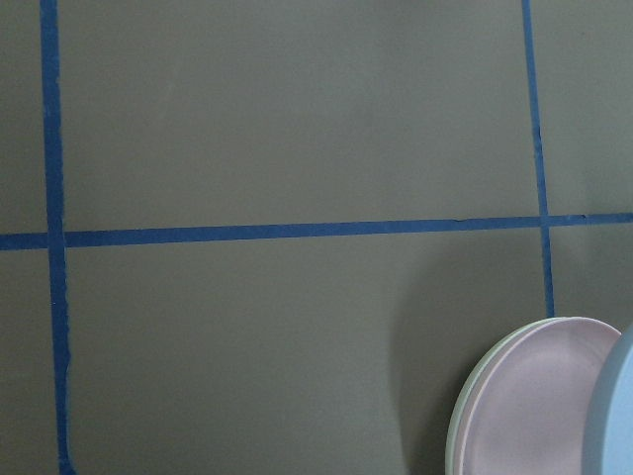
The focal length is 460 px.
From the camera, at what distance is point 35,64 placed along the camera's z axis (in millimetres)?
287

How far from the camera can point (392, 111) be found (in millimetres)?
373

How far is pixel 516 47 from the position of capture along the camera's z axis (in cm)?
42.1

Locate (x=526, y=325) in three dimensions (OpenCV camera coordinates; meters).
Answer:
(0.187, 0.076, 0.410)

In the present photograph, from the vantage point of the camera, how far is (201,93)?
32.1 cm

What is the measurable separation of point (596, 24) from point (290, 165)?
14.22 inches

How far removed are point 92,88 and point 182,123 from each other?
59mm

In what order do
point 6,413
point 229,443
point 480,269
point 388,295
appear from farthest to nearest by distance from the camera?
point 480,269 > point 388,295 > point 229,443 > point 6,413

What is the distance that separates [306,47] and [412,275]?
0.20 m

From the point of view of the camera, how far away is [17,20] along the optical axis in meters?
0.28

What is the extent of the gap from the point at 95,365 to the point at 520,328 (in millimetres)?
321

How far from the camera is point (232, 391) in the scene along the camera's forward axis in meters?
0.32

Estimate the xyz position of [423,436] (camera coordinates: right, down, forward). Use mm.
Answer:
(86, 158, 369)

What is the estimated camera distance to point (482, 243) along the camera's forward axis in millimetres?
398

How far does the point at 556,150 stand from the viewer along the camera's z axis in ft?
1.42

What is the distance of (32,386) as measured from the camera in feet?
0.92

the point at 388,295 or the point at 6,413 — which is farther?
the point at 388,295

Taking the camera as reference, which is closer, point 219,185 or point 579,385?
point 219,185

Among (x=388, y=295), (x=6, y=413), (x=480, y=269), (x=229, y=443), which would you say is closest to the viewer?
(x=6, y=413)

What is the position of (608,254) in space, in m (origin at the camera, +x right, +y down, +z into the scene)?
(0.286, 0.014, 0.450)

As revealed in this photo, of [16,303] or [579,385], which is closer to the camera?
[16,303]

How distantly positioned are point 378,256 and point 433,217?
6.1cm

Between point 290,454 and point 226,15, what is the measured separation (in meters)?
0.32
